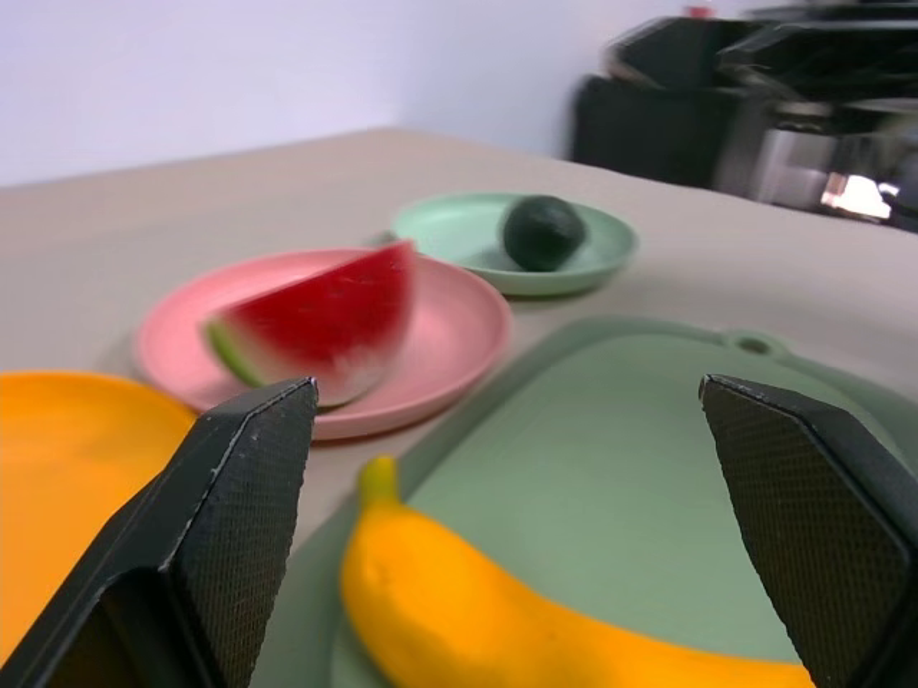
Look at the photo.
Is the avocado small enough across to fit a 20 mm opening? Nope
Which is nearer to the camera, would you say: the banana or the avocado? The banana
